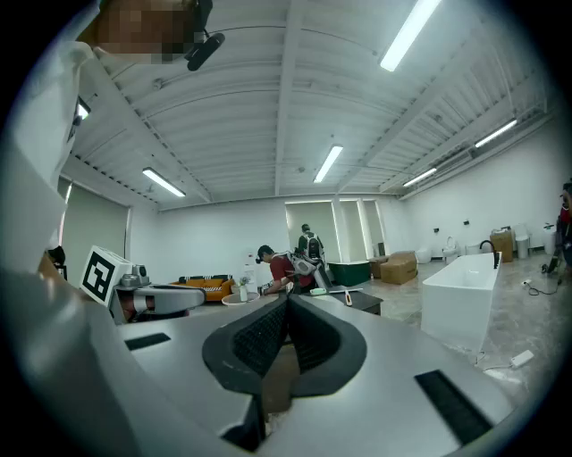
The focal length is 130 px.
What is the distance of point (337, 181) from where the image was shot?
3740mm

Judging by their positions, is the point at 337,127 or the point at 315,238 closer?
the point at 337,127

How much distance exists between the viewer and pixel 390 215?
4.355m

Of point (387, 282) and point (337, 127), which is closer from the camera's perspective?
point (337, 127)

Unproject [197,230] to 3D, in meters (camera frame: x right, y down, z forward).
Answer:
(-2.638, 0.036, 3.498)

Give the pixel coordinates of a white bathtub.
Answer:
(459, 299)

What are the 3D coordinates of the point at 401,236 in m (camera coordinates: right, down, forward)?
(4.364, 0.286, 4.251)

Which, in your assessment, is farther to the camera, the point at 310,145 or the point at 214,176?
the point at 214,176

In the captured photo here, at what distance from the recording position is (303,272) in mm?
1469

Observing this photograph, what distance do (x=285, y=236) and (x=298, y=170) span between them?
195.6 cm

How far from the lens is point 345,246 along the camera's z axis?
4.043 m

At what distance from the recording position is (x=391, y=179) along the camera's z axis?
360.2 centimetres

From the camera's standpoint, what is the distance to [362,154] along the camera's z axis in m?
2.523

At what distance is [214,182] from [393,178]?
522.9cm

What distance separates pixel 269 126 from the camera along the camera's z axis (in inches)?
67.48

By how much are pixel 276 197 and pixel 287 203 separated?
0.380 meters

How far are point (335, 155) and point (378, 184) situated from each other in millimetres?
3071

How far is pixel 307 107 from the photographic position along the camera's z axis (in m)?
1.446
